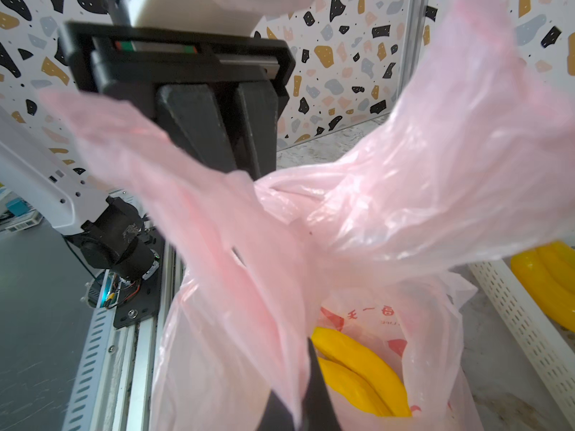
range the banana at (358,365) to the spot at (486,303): 21.7 cm
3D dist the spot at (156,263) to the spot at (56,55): 43.3 cm
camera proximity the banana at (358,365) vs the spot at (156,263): The banana at (358,365)
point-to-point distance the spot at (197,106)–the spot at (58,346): 51.8 cm
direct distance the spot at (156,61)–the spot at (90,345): 47.5 cm
